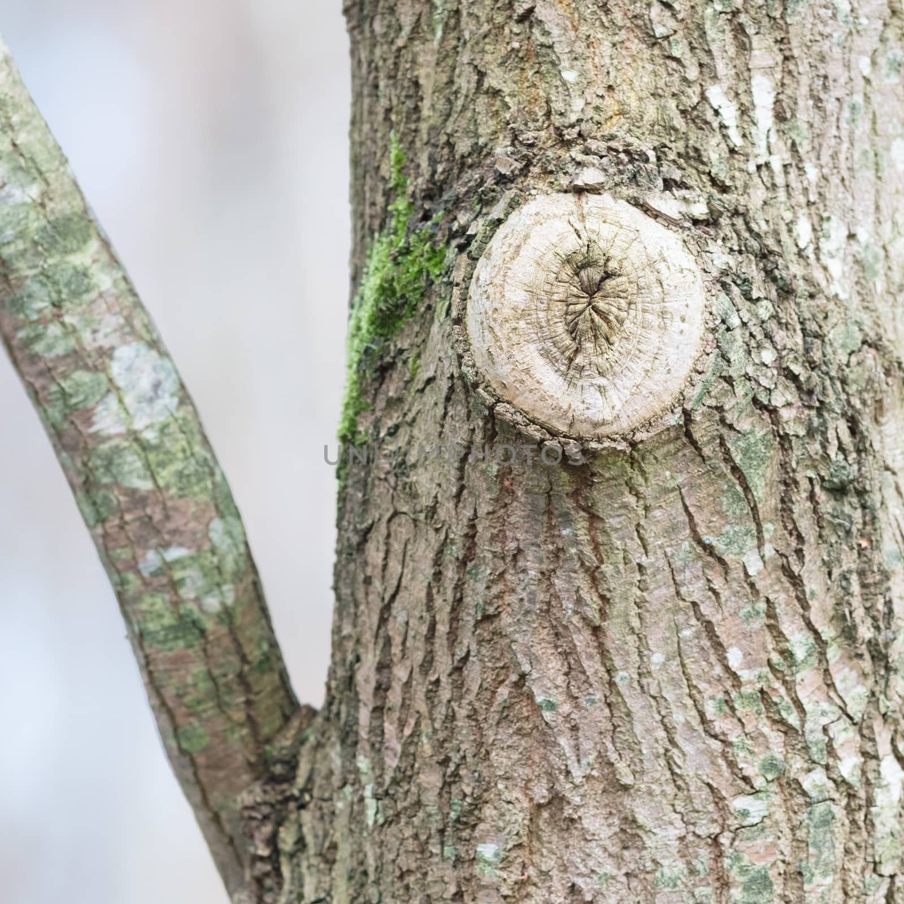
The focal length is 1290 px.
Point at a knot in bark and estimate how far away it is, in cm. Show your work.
Position in the image: (586, 316)
Edge pixels: (530, 201), (640, 426)
Apparent size = √((640 − 530)² + (426 − 201)²) = 250 px
True size ≈ 8.2 cm
Distance = focal length × true size ÷ apparent size = 1290 × 8.2 ÷ 250 = 42.3 cm
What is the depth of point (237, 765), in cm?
55.3
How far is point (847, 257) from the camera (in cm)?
46.9
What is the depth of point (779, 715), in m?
0.451
